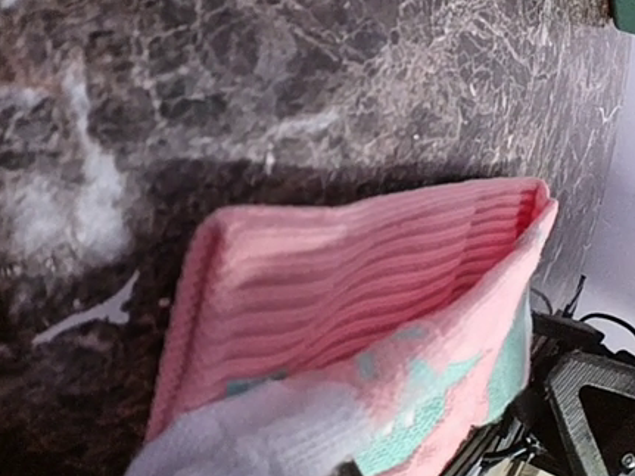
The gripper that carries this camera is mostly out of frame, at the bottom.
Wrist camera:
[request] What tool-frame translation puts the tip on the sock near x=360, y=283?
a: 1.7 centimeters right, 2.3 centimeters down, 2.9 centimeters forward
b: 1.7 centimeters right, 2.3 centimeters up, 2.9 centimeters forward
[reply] b
